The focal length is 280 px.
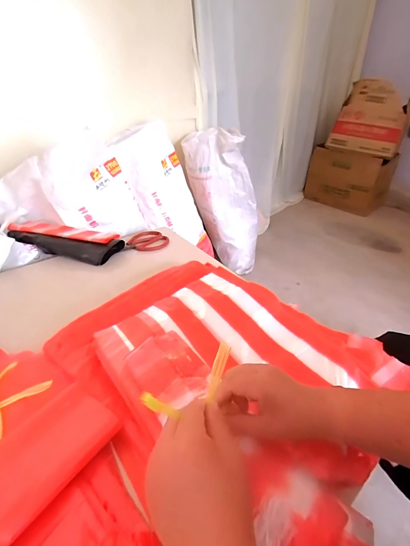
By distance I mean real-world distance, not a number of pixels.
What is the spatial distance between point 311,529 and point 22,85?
1.727 meters

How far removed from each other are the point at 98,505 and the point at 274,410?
225 mm

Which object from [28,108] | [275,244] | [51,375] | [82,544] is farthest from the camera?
[275,244]

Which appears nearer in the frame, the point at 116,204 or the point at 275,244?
the point at 116,204

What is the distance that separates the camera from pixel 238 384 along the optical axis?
31.7 cm

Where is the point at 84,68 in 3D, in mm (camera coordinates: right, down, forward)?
(-565, -966, 1326)

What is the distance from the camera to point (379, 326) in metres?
1.267

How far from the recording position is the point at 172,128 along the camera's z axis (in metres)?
1.426

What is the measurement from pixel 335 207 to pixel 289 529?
235.1 cm

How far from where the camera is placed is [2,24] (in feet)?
3.616

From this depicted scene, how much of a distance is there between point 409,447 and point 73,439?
405 mm

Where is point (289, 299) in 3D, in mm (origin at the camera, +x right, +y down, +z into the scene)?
(413, 127, 1362)

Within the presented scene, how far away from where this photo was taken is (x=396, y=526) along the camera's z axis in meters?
0.669

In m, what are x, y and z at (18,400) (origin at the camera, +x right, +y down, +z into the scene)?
(-0.265, 0.181, 0.430)

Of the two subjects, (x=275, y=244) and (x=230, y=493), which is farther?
(x=275, y=244)

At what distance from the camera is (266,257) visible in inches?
61.82

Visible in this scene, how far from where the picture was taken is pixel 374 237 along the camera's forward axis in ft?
6.199

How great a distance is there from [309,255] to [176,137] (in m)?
0.972

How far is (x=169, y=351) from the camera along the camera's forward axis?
1.383 feet

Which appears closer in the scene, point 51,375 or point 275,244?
point 51,375

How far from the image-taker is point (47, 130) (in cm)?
144.3

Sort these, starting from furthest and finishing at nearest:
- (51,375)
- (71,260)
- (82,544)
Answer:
(71,260) > (51,375) > (82,544)

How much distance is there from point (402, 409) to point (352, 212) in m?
2.205
